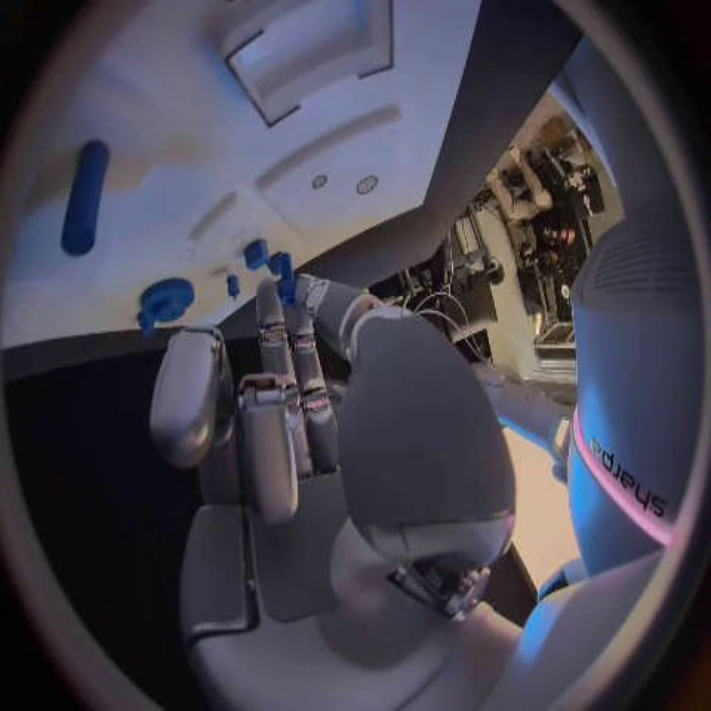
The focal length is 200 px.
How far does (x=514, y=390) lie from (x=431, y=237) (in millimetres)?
347

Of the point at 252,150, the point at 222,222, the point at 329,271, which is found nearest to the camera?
the point at 252,150

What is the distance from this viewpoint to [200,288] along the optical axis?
19.1cm

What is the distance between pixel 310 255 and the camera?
10.33 inches

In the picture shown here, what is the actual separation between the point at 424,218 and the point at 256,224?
27.5 centimetres

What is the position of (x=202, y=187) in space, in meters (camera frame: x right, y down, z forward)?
(-0.098, -0.088, 0.091)

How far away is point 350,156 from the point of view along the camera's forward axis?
0.125 metres

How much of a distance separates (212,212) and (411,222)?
28.9 cm

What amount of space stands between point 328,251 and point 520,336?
3.268 meters

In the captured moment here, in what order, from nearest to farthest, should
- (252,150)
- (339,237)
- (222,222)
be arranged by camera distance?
(252,150)
(222,222)
(339,237)

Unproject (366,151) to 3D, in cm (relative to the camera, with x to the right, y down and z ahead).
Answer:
(1.2, -12.8, 12.6)

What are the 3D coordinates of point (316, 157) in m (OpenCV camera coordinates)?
(-0.025, -0.112, 0.115)

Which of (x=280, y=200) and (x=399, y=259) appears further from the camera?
(x=399, y=259)

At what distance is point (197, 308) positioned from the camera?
0.228 meters

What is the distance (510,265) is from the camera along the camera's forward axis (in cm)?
221.6

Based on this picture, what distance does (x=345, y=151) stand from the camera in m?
0.120

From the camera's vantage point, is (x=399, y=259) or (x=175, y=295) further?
(x=399, y=259)

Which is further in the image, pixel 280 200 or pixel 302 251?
pixel 302 251

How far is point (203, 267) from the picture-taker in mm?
164

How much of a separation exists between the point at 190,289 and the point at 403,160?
243 mm

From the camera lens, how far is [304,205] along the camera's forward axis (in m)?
0.159

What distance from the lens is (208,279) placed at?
0.610 ft

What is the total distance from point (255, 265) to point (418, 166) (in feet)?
0.610
